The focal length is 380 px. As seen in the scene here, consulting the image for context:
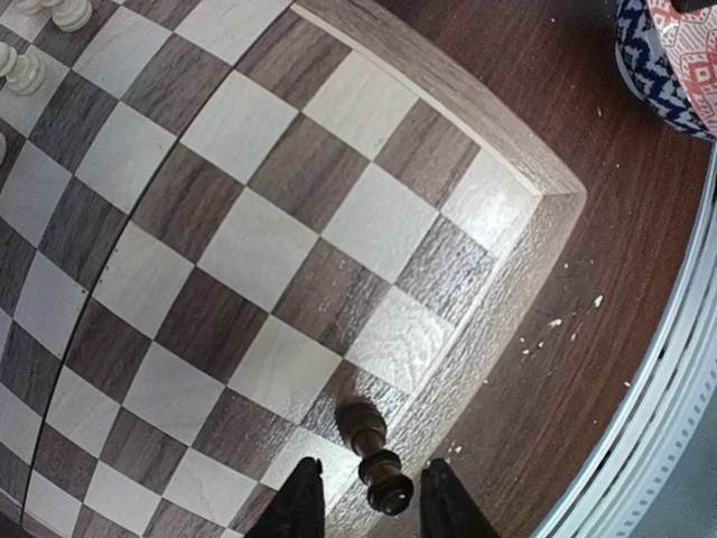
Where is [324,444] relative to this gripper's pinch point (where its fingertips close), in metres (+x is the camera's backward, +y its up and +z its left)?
(-0.038, -0.008, 0.018)

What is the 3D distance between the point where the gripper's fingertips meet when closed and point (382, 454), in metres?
0.009

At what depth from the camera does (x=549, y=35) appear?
15.9 cm

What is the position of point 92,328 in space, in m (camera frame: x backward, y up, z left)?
(-0.108, -0.017, 0.097)

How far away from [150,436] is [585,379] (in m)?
0.217

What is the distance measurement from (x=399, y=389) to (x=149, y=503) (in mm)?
115

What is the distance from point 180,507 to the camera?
122mm

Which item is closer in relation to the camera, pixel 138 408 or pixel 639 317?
pixel 138 408

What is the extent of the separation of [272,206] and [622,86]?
21.4cm

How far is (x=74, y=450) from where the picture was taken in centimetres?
11.0

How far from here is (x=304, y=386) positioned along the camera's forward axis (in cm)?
12.7

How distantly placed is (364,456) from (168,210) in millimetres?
102

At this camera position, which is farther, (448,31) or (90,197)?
(448,31)

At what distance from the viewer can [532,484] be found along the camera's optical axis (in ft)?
0.621

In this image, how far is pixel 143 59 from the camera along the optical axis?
10.1 cm

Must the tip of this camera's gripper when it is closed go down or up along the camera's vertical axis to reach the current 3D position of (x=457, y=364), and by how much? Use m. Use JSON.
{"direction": "up", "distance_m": 0.021}

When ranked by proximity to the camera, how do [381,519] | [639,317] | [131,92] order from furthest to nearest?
[639,317] > [381,519] > [131,92]

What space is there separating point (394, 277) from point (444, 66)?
0.081 meters

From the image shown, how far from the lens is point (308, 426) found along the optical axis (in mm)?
129

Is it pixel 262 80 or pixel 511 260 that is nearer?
pixel 262 80

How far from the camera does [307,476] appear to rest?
81 millimetres

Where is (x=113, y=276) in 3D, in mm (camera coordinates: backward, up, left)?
(-108, 1, 86)

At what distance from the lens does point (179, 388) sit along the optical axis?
0.385 ft

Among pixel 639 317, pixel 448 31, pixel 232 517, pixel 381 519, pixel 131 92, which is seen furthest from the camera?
pixel 639 317

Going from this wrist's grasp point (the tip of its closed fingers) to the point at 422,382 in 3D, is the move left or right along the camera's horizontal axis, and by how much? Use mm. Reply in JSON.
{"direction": "right", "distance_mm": 19}

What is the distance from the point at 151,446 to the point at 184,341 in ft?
0.152

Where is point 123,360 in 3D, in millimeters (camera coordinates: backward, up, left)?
(-112, -28, 86)
